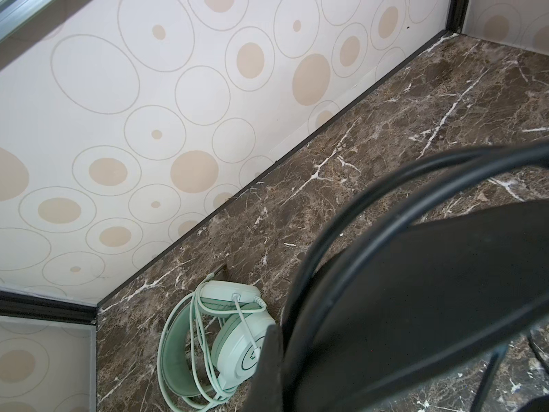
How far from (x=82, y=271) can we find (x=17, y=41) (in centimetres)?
43.0

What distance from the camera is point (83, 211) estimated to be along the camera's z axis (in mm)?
478

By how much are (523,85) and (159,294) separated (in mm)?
855

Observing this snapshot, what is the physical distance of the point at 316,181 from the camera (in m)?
0.510

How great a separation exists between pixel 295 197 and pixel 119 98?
35.5cm

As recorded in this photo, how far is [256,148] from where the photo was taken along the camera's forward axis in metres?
0.573

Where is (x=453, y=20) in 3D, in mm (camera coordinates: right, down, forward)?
(474, -458, 578)

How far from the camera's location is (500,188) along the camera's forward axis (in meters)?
0.355

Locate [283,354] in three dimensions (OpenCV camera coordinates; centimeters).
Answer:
(0.3, 4.1, 6.8)

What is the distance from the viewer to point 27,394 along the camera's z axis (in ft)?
1.491

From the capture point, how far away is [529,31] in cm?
48.4

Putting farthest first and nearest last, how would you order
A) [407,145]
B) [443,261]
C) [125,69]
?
1. [407,145]
2. [125,69]
3. [443,261]

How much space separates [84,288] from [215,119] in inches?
19.56

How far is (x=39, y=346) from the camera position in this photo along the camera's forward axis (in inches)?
20.29

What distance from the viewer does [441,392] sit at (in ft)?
0.917

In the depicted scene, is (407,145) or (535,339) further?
(407,145)

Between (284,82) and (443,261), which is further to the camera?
(284,82)
